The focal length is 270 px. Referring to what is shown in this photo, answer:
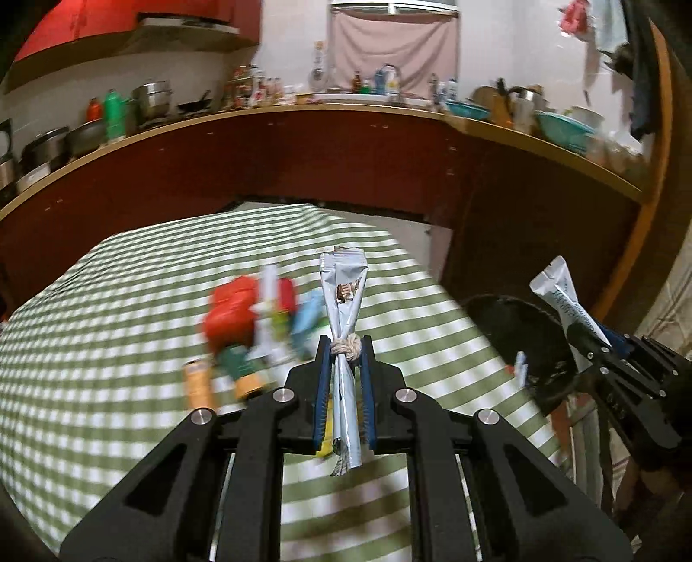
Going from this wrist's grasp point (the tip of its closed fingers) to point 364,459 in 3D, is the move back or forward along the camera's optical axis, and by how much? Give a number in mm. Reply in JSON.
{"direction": "forward", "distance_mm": 23}

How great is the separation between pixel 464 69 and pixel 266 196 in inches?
74.89

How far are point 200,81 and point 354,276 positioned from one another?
2.428m

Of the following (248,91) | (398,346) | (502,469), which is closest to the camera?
(502,469)

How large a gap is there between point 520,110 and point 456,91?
1.235 meters

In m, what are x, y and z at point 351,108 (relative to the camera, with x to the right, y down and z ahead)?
(0.024, -1.064, 1.412)

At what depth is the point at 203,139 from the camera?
4.425ft

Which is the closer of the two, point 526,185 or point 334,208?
point 526,185

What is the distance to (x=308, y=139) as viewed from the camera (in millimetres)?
1605

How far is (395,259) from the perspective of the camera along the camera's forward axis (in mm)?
346

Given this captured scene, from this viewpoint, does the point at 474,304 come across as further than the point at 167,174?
No

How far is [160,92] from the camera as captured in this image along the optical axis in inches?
40.57

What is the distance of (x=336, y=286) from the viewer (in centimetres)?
13.6

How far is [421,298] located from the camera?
0.284 meters

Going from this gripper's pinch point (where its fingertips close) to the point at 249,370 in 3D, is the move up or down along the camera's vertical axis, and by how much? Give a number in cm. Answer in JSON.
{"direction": "down", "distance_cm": 3.4}

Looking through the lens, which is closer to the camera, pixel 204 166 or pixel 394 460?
pixel 394 460

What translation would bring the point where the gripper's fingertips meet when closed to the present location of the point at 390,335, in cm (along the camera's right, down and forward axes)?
(4.0, 1.6, 11.1)

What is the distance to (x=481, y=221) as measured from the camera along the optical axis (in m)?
0.595

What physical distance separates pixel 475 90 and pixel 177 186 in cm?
219.7

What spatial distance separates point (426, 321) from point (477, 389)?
87 millimetres

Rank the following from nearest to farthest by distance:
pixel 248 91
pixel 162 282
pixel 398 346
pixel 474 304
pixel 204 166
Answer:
pixel 398 346 → pixel 162 282 → pixel 474 304 → pixel 204 166 → pixel 248 91

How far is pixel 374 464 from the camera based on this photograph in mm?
150

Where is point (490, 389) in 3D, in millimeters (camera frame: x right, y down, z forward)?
(123, 95, 194)

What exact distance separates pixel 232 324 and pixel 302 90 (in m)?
2.299

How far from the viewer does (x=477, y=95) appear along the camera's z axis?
57.26 inches

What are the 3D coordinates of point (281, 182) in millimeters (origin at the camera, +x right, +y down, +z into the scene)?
(-494, -728, 1848)

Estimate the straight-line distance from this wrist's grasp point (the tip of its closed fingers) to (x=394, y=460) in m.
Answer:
0.098
